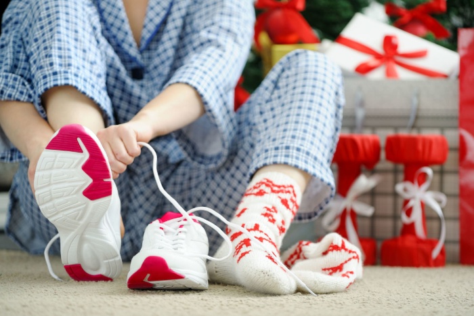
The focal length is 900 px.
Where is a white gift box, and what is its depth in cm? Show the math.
Pixel: (378, 57)
Endpoints: (333, 43), (458, 66)
Span in pixels = √((458 - 333)² + (66 - 43)²) = 127 px
True span ≈ 30.0 cm
Depth = focal length × true span / span in pixels = 900 × 30.0 / 127 = 212.6 cm
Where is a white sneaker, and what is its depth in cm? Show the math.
Pixel: (81, 204)
Endpoints: (63, 127), (97, 280)
Span in pixels = √((97 - 63)² + (280 - 127)²) = 157 px
True span ≈ 24.6 cm
Depth = focal length × true span / span in pixels = 900 × 24.6 / 157 = 141.0 cm
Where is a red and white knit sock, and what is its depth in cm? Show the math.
Pixel: (267, 229)
Endpoints: (245, 286), (277, 172)
Span in pixels = √((277 - 245)² + (286 - 172)²) = 118 px
True span ≈ 19.5 cm
Depth = focal length × true span / span in pixels = 900 × 19.5 / 118 = 148.7 cm
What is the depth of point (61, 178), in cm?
139.3
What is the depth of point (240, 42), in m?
1.795
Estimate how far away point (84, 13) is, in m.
1.662
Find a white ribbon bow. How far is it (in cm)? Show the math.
Pixel: (416, 205)
Endpoints: (415, 173), (437, 256)
Span in pixels = √((437 - 415)² + (256 - 173)²) = 86 px
True span ≈ 18.3 cm
Depth = focal length × true span / span in pixels = 900 × 18.3 / 86 = 191.5 cm
